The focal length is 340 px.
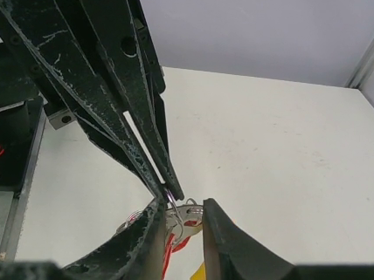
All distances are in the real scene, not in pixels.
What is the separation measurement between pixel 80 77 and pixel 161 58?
25.67 inches

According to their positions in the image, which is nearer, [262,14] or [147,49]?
[147,49]

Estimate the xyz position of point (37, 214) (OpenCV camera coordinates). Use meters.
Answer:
(-0.185, 0.092, 0.416)

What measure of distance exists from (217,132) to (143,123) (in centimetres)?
44.7

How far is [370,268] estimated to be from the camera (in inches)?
1.32

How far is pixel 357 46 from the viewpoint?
844mm

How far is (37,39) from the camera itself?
152mm

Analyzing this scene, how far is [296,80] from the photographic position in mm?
888

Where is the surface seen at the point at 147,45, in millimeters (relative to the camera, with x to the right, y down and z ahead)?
(-23, -55, 204)

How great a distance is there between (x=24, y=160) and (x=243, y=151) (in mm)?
343

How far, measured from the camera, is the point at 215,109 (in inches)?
26.07

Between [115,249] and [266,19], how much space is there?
762 millimetres

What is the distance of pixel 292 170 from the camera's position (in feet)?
1.883

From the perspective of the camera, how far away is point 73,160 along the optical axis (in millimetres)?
494

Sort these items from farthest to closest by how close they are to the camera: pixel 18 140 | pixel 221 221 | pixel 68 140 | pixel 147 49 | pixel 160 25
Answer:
pixel 160 25 > pixel 68 140 > pixel 18 140 > pixel 147 49 > pixel 221 221

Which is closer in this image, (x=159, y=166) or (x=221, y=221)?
(x=221, y=221)

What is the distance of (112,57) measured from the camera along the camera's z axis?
164 mm

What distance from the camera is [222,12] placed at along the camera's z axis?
2.436 ft

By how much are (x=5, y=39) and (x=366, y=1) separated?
81.2 centimetres

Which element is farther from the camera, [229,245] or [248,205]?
[248,205]

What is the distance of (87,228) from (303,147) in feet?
1.346

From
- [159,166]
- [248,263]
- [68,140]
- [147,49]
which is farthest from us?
[68,140]

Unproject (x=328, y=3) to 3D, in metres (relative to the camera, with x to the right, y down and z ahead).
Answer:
(0.307, -0.297, 0.758)
